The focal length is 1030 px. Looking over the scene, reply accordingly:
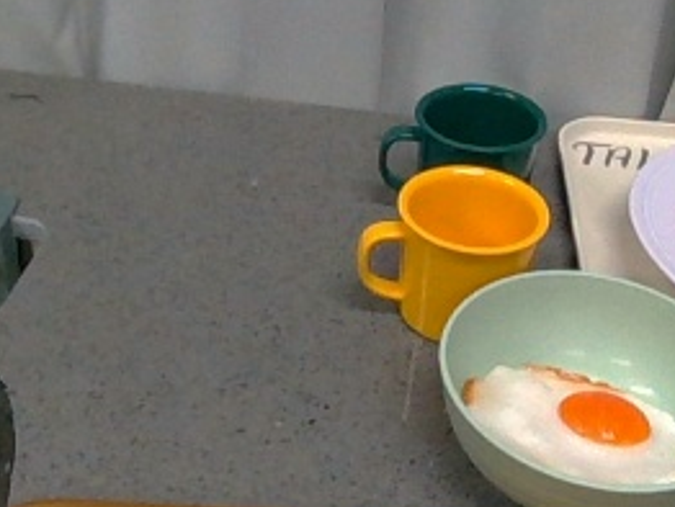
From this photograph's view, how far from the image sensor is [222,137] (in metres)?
0.699

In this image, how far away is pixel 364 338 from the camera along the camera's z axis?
0.536 meters

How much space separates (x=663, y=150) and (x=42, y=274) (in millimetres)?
411

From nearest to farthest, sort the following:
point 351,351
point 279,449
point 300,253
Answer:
point 279,449 → point 351,351 → point 300,253

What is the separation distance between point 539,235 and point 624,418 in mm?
99

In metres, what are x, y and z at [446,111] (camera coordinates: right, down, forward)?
(0.066, -0.085, 0.617)

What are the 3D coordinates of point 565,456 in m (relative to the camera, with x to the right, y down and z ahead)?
(0.096, 0.086, 0.437)

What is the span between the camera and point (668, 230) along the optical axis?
0.577 metres

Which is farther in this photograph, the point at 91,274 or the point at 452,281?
the point at 91,274

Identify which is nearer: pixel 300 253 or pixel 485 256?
pixel 485 256

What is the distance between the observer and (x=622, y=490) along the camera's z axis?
393mm

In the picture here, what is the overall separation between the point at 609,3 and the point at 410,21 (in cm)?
13.3

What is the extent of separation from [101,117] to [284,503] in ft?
1.207

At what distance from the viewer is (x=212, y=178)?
2.160 ft

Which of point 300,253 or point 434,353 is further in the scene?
point 300,253

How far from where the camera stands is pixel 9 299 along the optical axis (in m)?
0.552

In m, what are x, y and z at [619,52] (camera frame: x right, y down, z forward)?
(0.190, -0.135, 0.686)

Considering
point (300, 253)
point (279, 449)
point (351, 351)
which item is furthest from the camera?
point (300, 253)

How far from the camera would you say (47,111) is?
720 millimetres

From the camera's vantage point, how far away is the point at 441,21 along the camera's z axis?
2.296 ft

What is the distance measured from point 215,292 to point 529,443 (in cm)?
20.2

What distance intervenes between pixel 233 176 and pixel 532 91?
219 millimetres

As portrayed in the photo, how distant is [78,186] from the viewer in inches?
25.37
